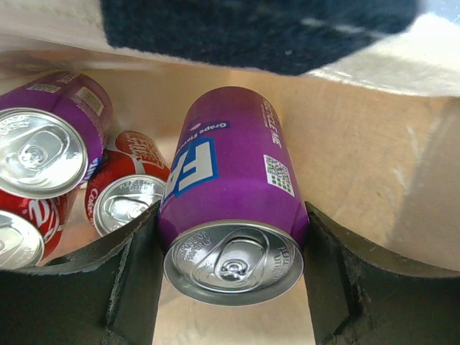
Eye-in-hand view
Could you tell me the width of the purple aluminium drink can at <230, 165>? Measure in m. 0.055 meters
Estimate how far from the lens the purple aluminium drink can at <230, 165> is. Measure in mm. 107 millimeters
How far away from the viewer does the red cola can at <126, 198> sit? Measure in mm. 179 millimeters
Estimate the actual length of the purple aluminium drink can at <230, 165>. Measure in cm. 11.5 centimeters
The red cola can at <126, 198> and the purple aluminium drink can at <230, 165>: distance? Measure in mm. 100 millimeters
